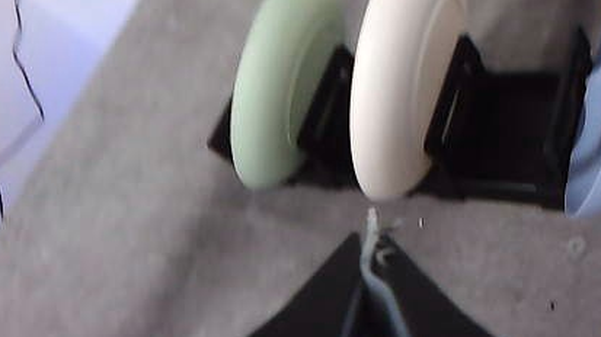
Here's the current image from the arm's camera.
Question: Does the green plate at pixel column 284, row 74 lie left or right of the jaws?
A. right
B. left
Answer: B.

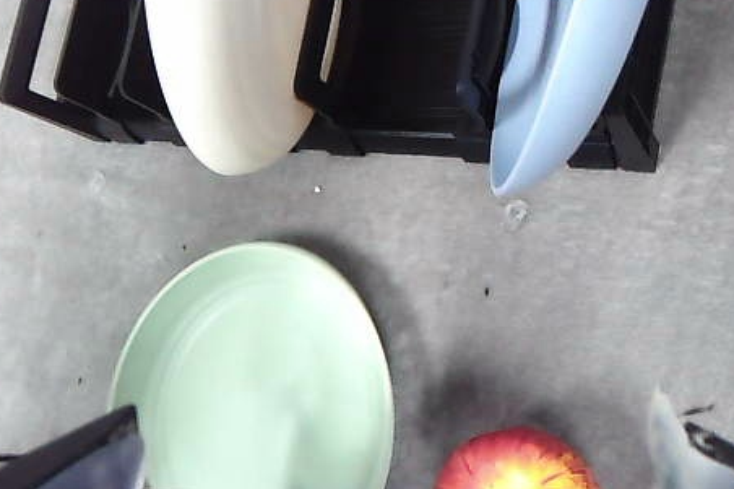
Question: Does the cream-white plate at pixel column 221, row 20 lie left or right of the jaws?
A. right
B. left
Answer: B.

